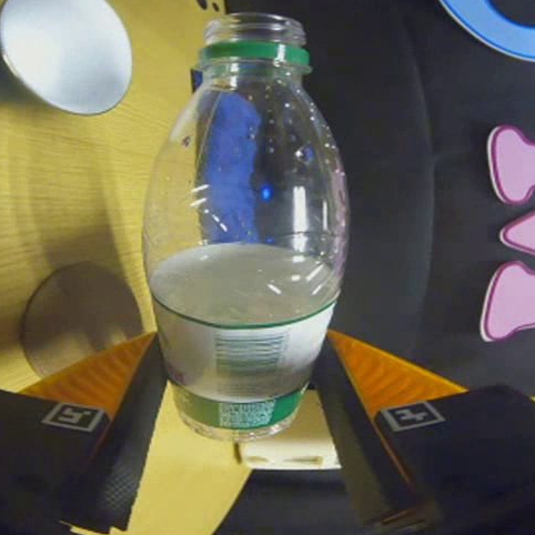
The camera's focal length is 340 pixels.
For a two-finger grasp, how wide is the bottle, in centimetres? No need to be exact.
6
